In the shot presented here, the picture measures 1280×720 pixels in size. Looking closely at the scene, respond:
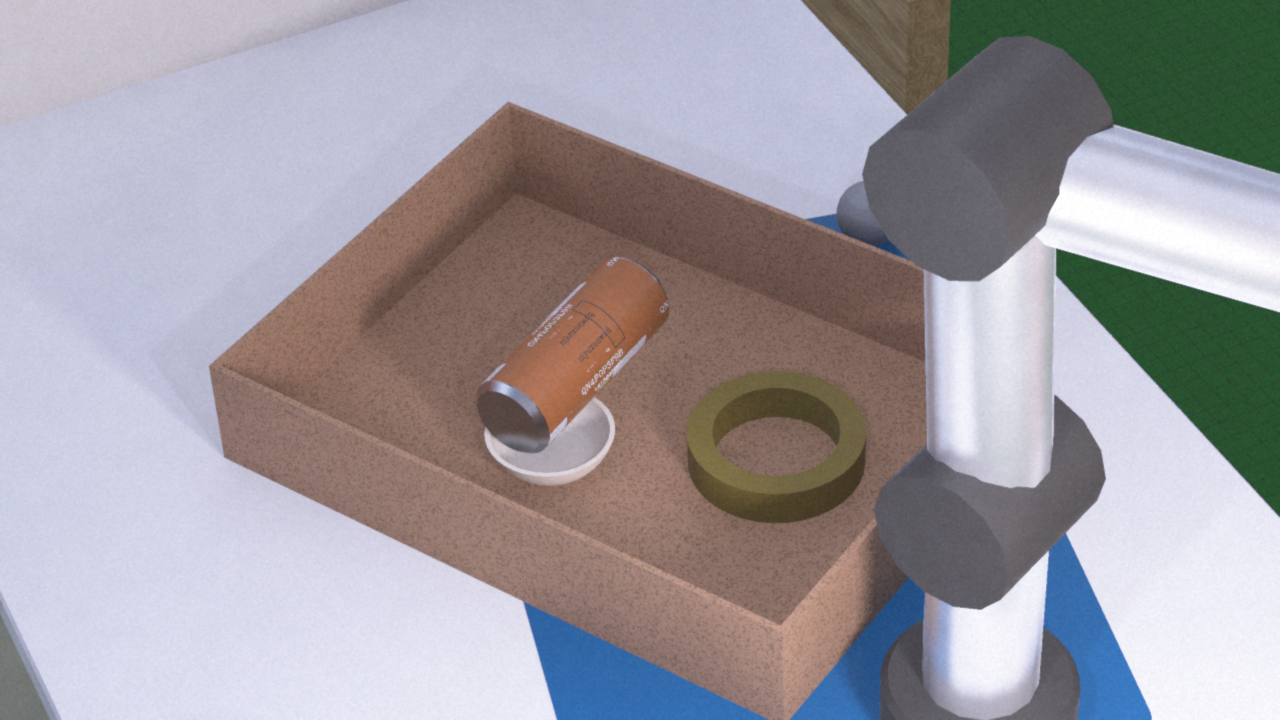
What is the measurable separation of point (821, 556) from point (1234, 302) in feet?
5.08

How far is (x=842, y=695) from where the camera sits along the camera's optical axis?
69.07 inches

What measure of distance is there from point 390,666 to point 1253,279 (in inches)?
21.99

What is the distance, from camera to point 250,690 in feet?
5.82

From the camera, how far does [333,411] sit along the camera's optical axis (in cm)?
193.7

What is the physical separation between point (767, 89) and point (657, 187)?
198 mm

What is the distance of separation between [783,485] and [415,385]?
25.5 centimetres

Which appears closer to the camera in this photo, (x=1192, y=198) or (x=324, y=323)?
(x=1192, y=198)

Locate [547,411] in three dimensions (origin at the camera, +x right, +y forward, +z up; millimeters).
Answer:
(-54, 1838, -30)

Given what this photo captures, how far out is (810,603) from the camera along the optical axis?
1.71 meters

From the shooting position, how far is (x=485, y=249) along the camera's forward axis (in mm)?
2046

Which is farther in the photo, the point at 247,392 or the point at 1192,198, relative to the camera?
the point at 247,392

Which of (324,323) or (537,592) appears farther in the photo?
(324,323)

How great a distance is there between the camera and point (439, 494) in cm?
180.2

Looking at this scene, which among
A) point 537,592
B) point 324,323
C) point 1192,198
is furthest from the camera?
point 324,323

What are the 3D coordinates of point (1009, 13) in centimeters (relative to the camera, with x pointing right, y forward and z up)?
(42.8, 366.9, 40.2)

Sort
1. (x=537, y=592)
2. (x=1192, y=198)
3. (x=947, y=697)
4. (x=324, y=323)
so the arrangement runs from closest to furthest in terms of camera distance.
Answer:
(x=1192, y=198)
(x=947, y=697)
(x=537, y=592)
(x=324, y=323)

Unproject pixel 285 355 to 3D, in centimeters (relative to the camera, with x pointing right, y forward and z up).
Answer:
(-21.5, 192.3, 0.3)

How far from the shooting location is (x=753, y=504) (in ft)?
6.05

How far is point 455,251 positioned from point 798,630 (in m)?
0.45

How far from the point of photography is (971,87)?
4.786 feet

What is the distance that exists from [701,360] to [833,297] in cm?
9.1

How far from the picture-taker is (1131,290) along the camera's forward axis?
330.0 cm
